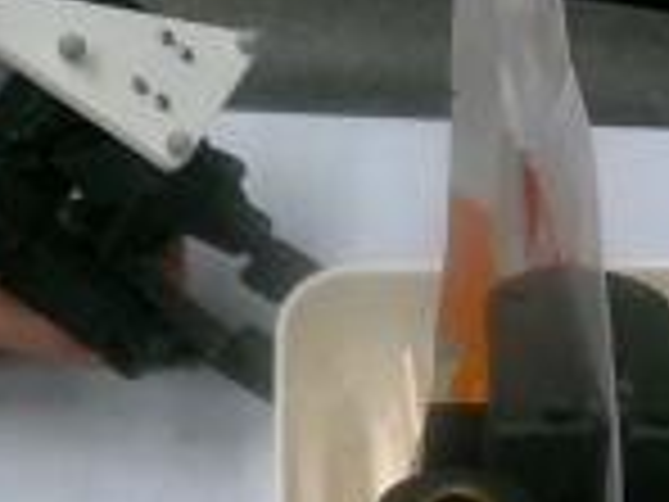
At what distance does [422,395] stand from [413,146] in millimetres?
174

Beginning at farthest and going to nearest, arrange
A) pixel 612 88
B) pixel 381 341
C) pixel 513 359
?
pixel 612 88 > pixel 381 341 > pixel 513 359

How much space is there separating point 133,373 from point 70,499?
6.1cm

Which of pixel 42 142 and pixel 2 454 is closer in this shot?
pixel 42 142

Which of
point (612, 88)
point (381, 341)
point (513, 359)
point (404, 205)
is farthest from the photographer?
point (612, 88)

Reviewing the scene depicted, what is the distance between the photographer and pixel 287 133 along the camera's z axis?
0.465 m

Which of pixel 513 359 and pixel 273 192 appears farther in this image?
pixel 273 192

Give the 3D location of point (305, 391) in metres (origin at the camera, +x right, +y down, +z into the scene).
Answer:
(-0.008, 0.044, 0.311)

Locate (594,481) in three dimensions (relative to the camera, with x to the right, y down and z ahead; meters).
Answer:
(0.021, 0.019, 0.077)

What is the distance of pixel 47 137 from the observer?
0.295 m

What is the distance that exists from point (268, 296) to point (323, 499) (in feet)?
0.262

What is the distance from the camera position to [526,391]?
8.4cm

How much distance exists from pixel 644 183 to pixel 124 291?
10.09 inches

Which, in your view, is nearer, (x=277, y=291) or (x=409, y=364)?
(x=409, y=364)

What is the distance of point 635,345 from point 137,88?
20.6 cm

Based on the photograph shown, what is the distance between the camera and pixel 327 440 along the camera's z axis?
13.59 inches

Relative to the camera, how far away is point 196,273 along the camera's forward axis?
41.4cm

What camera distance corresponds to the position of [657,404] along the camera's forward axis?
8.2cm

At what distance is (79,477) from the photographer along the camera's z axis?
0.355 meters

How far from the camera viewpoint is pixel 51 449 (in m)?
0.362

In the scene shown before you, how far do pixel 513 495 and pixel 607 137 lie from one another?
0.424 m

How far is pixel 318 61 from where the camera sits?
142.8 cm

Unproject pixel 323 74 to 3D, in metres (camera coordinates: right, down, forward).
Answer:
(-0.011, -0.246, 1.410)
